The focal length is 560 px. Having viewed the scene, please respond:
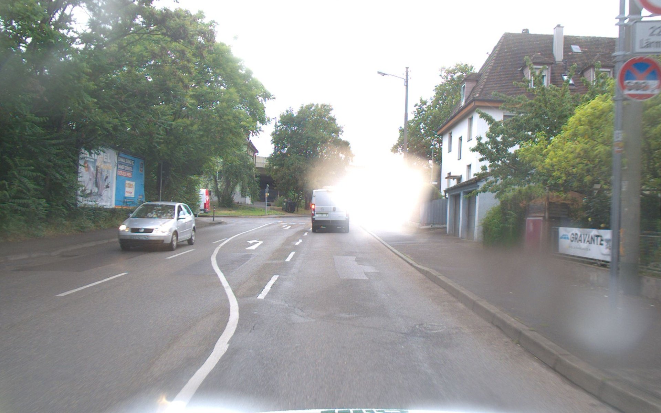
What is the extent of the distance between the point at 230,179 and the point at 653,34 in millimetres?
58588

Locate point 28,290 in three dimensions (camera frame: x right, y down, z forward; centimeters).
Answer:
(-522, 142, 943)

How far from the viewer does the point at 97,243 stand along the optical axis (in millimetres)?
18114

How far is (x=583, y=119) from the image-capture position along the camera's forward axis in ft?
32.6

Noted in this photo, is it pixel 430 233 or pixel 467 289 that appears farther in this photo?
pixel 430 233

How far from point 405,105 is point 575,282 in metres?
27.0

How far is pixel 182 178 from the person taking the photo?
3281 centimetres

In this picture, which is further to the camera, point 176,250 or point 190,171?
point 190,171

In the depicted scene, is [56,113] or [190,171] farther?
[190,171]

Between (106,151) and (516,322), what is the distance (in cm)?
2146

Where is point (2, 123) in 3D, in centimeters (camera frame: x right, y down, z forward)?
(-973, -222, 1622)

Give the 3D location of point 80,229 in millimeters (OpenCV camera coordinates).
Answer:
(-9275, 912, 20172)

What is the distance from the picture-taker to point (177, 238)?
1760 cm

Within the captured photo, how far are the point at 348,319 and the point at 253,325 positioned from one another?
4.20ft

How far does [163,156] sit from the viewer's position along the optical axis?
33300 millimetres

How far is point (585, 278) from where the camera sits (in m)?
11.2

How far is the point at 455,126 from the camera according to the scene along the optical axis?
39.2 m

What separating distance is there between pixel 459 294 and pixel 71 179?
50.0 feet

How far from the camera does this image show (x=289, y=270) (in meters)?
12.7

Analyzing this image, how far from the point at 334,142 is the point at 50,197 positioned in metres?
57.9

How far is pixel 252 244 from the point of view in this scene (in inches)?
807

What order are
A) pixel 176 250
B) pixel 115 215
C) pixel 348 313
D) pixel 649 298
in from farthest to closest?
pixel 115 215 > pixel 176 250 > pixel 649 298 > pixel 348 313

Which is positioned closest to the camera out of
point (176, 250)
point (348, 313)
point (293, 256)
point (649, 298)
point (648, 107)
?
point (348, 313)
